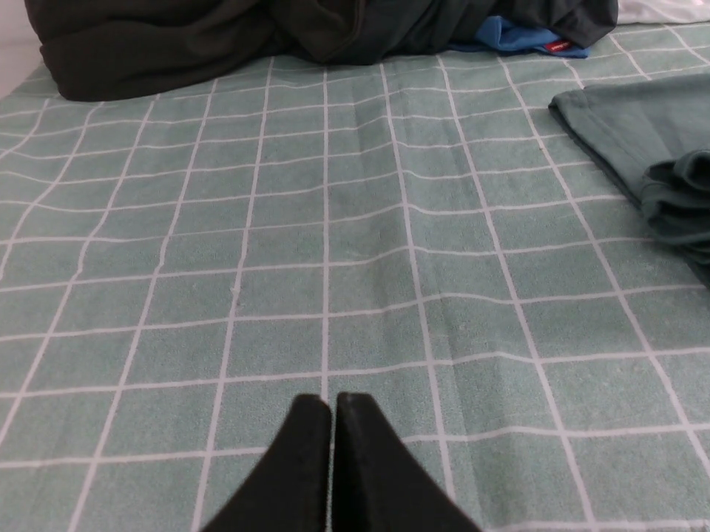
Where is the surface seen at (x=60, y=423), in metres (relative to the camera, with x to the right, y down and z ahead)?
(-0.130, 0.070, 0.289)

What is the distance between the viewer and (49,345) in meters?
0.329

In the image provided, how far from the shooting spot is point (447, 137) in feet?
1.507

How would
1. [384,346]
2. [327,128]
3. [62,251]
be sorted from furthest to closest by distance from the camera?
[327,128], [62,251], [384,346]

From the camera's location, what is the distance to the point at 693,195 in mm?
328

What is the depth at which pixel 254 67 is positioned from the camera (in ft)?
1.929

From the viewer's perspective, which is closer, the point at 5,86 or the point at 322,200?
the point at 322,200

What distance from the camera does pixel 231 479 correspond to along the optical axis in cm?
26.1

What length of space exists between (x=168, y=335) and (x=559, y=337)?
0.186 metres

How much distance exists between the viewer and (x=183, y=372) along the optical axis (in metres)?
0.308

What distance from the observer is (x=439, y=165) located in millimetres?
432

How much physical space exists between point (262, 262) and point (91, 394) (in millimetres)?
115

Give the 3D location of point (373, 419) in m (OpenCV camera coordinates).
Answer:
(0.003, 0.024, 0.103)

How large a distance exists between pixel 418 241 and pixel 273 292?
83mm

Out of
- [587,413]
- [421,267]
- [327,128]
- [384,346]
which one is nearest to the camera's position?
[587,413]

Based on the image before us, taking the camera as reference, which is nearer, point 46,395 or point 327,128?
point 46,395

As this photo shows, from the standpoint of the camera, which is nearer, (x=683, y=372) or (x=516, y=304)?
(x=683, y=372)

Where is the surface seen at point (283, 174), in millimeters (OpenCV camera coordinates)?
(-47, -61, 442)

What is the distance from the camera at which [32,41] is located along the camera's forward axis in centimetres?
72.3

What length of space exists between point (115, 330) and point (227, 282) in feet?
0.205

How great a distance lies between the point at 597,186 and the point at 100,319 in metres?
0.287

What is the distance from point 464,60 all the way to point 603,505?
40.0cm

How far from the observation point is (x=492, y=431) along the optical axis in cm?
26.8
